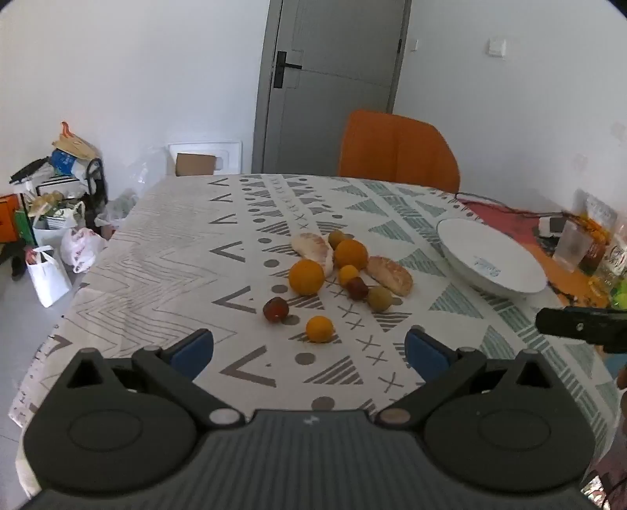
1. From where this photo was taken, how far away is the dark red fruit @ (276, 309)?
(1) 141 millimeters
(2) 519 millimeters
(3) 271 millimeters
3
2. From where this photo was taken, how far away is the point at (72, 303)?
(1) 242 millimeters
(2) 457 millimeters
1
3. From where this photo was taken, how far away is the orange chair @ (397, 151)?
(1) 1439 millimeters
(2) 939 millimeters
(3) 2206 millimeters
2
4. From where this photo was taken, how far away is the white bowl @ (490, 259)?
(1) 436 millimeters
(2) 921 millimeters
1
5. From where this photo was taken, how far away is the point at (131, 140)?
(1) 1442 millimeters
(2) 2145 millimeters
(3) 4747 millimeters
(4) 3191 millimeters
1
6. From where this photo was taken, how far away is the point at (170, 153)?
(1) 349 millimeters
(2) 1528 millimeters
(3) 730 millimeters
2
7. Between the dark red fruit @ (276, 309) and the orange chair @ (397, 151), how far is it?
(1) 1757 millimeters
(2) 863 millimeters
2
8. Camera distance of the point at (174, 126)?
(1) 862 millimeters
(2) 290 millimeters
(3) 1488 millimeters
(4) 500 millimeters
3
